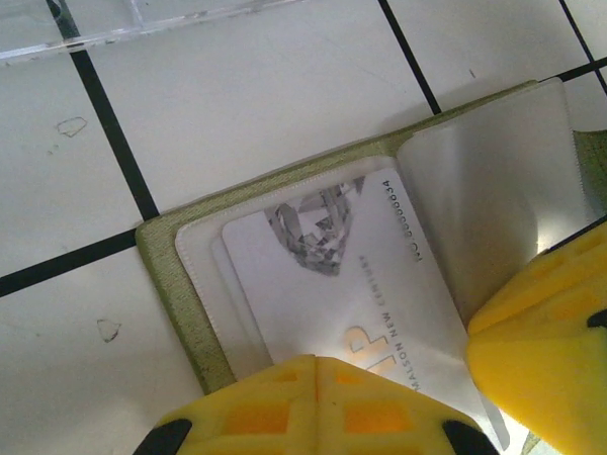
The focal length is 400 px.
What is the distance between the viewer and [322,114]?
120 mm

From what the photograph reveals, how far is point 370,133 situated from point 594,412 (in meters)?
0.089

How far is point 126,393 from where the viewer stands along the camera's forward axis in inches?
3.40

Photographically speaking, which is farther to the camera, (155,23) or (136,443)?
(155,23)

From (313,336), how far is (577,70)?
0.169 m

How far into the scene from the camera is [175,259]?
0.313 ft

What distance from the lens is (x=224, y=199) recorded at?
103mm

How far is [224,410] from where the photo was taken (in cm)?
6.8

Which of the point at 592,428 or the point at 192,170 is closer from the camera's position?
the point at 592,428

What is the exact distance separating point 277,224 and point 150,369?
0.147ft

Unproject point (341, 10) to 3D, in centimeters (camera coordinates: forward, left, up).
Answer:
(13.2, -1.3, 7.1)

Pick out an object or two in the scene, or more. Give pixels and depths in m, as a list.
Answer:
- olive-green bifold card holder (181, 291): 0.094 m
- white plastic credit card (328, 281): 0.100 m

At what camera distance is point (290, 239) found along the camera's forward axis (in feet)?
0.333

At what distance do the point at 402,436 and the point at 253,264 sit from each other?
0.051 meters

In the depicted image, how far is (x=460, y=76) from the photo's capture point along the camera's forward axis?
146mm

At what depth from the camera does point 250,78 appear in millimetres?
114

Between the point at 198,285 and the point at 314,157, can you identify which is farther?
the point at 314,157

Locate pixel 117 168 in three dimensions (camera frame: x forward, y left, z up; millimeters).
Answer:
(96, 45, 14)
